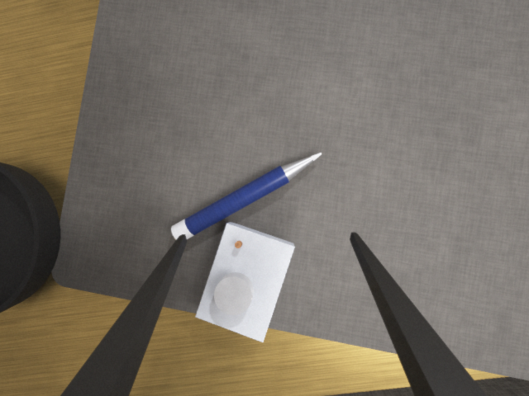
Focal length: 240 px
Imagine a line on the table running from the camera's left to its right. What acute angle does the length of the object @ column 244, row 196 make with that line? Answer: 29°
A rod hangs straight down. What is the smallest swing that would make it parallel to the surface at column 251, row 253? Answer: 90°
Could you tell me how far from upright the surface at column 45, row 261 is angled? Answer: 7°
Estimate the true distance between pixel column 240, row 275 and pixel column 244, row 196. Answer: 6 centimeters
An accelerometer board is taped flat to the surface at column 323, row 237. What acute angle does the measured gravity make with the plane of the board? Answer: 90°
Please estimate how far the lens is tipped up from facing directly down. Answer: 4°
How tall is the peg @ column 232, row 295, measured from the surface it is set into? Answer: 1 centimeter
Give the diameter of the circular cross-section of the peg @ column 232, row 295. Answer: 3 centimeters
